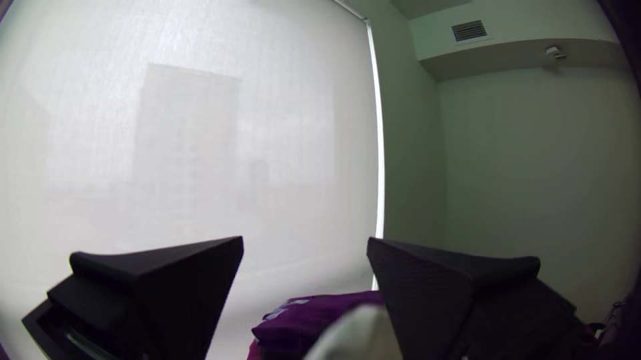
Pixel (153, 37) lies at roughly 35.2 centimeters from the camera.
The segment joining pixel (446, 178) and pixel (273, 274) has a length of 141.5 centimeters.
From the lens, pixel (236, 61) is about 49.1 centimeters away.
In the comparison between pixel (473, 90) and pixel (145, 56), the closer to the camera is pixel (145, 56).
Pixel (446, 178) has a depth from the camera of 142.2 centimeters.
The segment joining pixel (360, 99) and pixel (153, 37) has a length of 69.9 centimeters.
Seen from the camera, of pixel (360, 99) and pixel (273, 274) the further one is pixel (360, 99).
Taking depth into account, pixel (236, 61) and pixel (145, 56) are 22.6 centimeters apart.
